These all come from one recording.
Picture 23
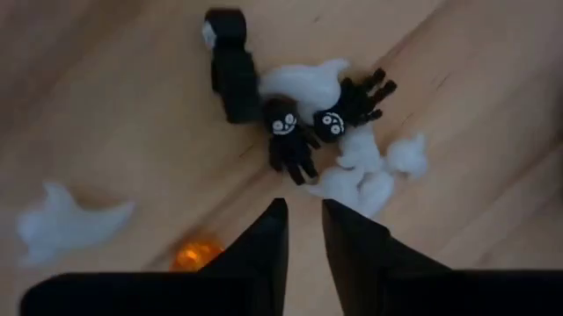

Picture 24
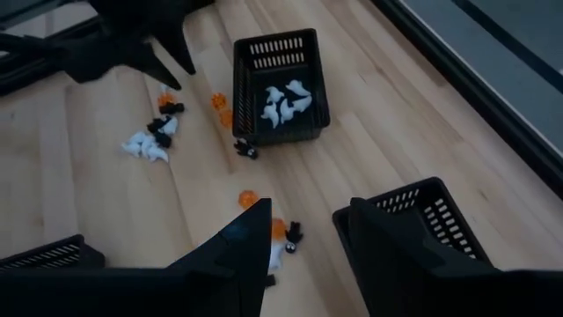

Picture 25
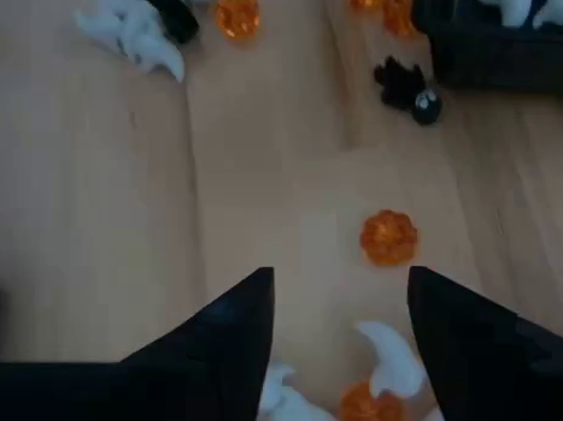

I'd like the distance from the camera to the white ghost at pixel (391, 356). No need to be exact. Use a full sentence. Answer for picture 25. The white ghost at pixel (391, 356) appears at a camera distance of 14 centimeters.
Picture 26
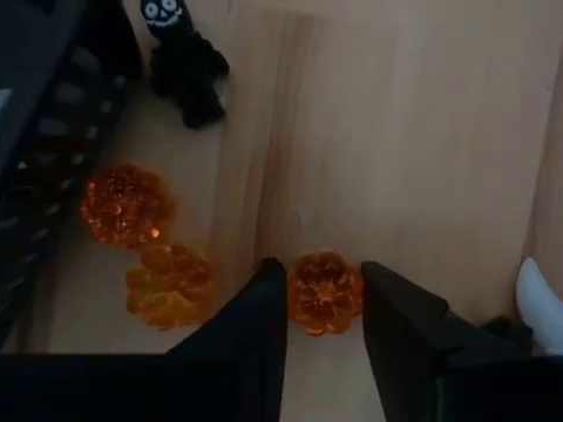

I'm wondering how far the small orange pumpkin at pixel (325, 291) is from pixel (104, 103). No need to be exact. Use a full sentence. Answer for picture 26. Going straight from pixel (104, 103) to the small orange pumpkin at pixel (325, 291) covers 7 centimeters.
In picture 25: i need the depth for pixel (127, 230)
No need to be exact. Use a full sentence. The distance from the camera to pixel (127, 230) is 19 centimeters.
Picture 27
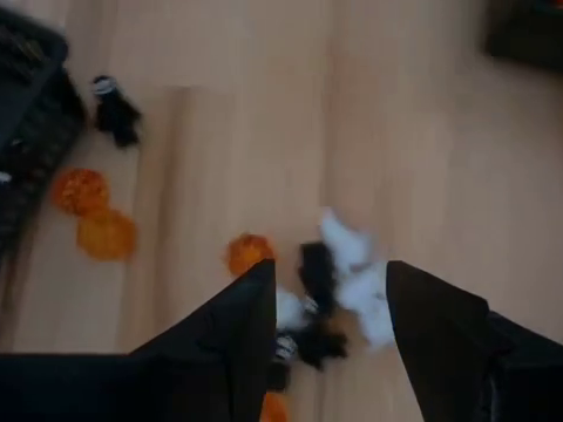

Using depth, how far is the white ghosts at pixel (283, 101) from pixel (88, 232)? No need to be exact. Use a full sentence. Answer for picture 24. Pixel (88, 232) lies at a distance from the white ghosts at pixel (283, 101) of about 31 centimeters.
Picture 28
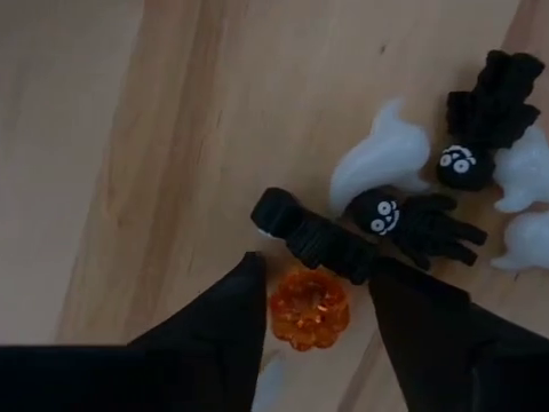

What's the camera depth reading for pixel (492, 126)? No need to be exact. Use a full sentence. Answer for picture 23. Looking through the camera, pixel (492, 126) is about 16 centimeters away.
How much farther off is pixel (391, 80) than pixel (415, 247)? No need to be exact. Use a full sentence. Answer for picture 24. The difference in camera distance, pixel (391, 80) minus pixel (415, 247), is 33 centimeters.
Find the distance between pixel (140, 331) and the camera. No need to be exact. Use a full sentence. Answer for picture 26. From the lens, pixel (140, 331) is about 11 centimeters away.
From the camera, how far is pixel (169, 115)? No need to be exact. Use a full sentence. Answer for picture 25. Relative to the camera, pixel (169, 115) sits at a depth of 20 centimeters.
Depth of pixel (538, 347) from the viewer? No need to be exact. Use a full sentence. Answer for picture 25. Relative to the camera, pixel (538, 347) sits at a depth of 6 centimeters.
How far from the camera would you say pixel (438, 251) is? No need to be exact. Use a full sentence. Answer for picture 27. The distance from the camera to pixel (438, 251) is 19 centimeters.
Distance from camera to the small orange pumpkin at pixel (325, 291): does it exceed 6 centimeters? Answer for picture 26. yes
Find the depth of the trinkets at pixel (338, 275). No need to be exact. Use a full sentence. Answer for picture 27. The range from the camera to the trinkets at pixel (338, 275) is 17 centimeters.
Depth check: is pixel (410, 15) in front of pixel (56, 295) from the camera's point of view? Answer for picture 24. no
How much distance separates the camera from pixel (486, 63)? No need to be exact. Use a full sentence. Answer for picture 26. The z-distance from the camera to pixel (486, 63) is 11 centimeters.
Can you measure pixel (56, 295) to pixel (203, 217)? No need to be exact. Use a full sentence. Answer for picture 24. As the crow flies, pixel (56, 295) to pixel (203, 217) is 33 centimeters.
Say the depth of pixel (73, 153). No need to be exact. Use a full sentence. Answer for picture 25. The depth of pixel (73, 153) is 21 centimeters.
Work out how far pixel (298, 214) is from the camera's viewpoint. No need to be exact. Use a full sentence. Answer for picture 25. Measured from the camera, pixel (298, 214) is 17 centimeters away.
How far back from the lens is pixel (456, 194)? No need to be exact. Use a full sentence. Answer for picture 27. Looking through the camera, pixel (456, 194) is about 19 centimeters away.
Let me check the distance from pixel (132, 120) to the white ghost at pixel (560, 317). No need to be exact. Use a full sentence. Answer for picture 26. distance from pixel (132, 120) to the white ghost at pixel (560, 317) is roughly 13 centimeters
